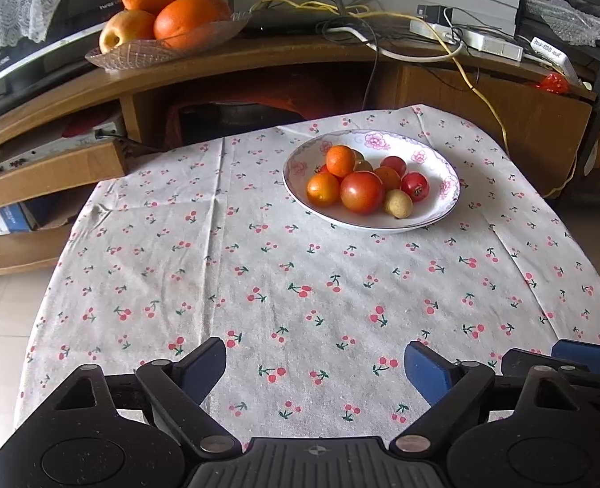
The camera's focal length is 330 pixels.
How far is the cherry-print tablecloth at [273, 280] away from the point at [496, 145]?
Roughly 392 millimeters
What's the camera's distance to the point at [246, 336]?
Roughly 244 millimeters
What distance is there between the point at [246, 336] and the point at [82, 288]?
Roughly 183 millimeters
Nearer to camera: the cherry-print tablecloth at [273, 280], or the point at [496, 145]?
The cherry-print tablecloth at [273, 280]
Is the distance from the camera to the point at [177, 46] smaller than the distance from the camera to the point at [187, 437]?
No
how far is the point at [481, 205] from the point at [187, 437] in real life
Roughly 373 millimeters
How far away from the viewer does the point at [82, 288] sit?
Roughly 279 millimeters
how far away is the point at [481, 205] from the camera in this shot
Roughly 339 millimeters
